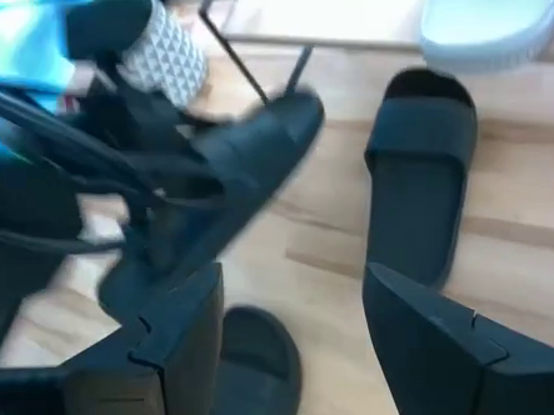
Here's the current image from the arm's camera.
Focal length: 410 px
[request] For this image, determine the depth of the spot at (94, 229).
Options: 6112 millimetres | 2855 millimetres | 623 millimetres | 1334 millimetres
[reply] 623 millimetres
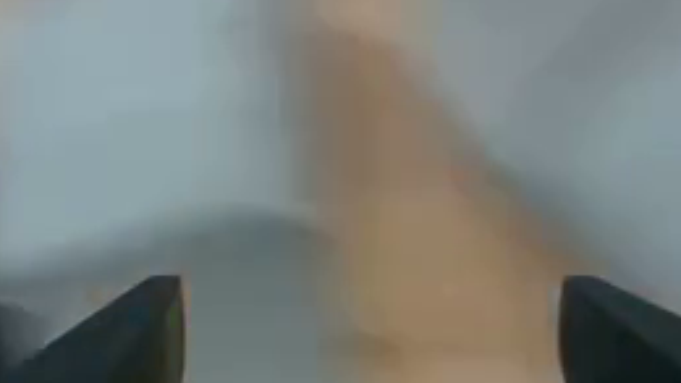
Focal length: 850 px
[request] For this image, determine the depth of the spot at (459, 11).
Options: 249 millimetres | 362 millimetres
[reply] 249 millimetres
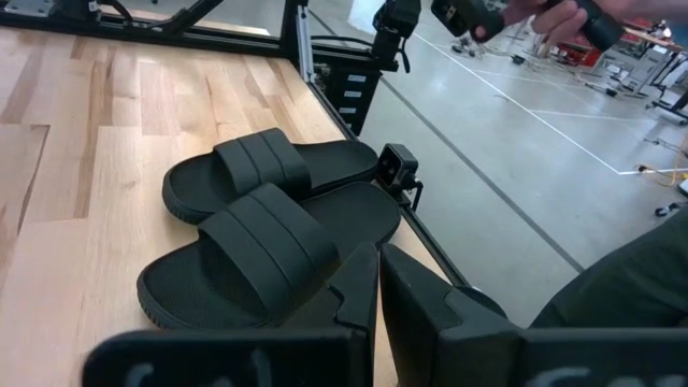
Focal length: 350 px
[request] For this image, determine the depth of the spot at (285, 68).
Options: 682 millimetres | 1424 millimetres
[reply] 682 millimetres
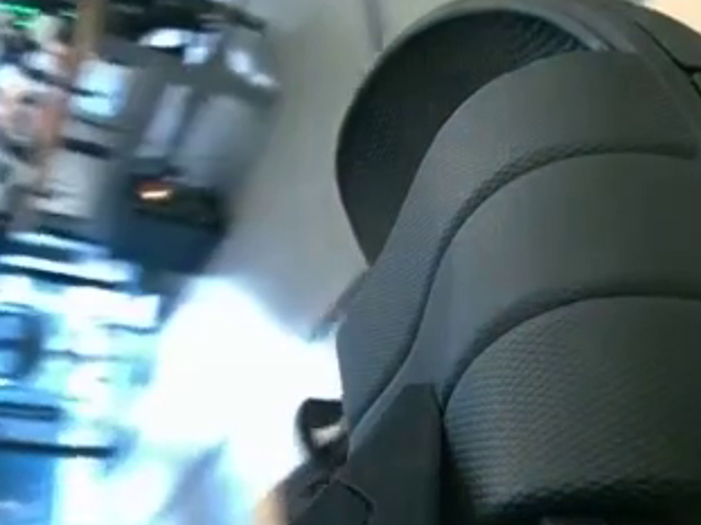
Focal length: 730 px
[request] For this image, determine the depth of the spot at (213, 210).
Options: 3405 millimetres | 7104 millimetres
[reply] 3405 millimetres
